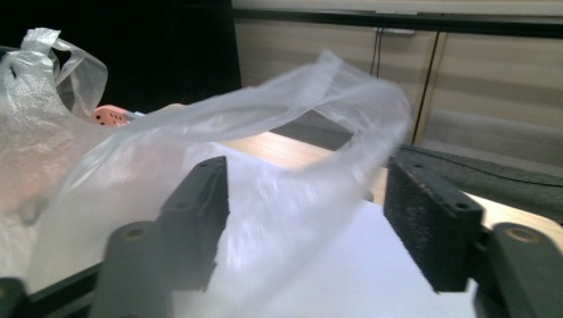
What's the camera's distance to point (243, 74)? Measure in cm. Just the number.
184.8

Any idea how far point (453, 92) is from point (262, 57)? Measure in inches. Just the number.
40.2

